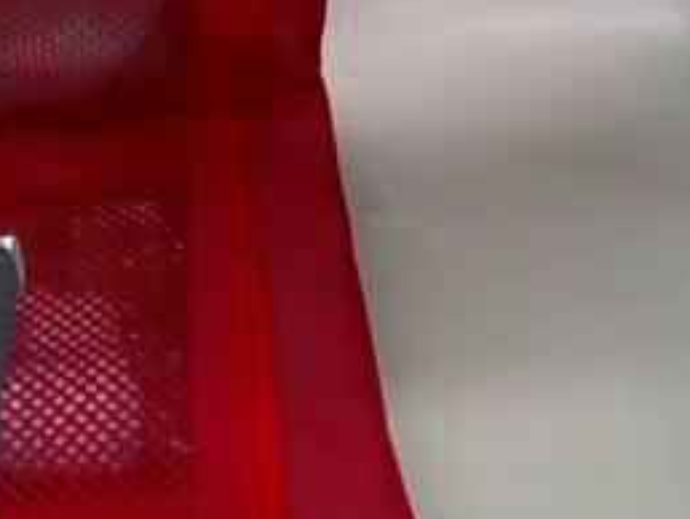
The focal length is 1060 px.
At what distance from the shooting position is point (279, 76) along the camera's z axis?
35.8cm

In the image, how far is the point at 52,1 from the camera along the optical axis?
0.329 metres

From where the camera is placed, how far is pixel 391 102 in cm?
37.1

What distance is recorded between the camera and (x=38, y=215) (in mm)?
330

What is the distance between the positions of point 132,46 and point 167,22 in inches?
0.58

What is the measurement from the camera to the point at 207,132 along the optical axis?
353 millimetres

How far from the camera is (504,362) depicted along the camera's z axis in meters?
0.296

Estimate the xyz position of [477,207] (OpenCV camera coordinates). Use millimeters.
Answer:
(42, -17, 337)

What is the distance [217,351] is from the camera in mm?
291

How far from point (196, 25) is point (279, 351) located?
118 millimetres

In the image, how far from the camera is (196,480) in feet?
0.872

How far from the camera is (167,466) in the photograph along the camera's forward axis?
269mm

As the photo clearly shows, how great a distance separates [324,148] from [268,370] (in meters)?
0.093

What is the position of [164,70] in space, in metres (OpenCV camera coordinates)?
(-0.062, -0.064, 0.351)

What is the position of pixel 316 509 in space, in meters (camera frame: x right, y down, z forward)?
(-0.007, 0.060, 0.259)

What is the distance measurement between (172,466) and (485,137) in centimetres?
15.9
